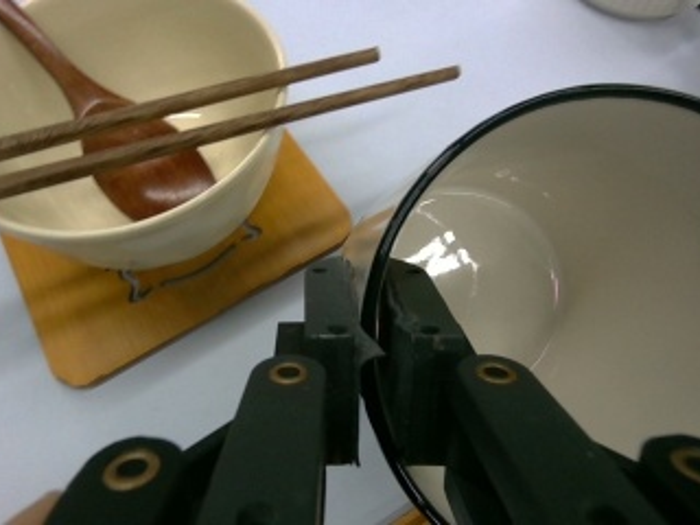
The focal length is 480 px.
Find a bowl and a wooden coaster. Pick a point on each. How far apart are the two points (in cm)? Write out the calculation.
Bowl: at (158, 49), depth ≈ 20.8 cm
Wooden coaster: at (99, 331), depth ≈ 19.4 cm
Gap across the image ≈ 12.4 cm
Depth gap = 20.8 - 19.4 = 1.4 cm
Distance = √(gap across the image² + depth gap²) = √(12.4² + 1.4²) = 12.5 cm
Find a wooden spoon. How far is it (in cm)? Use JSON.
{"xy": [152, 184], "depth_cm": 18.6}
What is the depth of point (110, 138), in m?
0.183
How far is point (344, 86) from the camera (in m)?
0.256
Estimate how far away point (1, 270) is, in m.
0.210
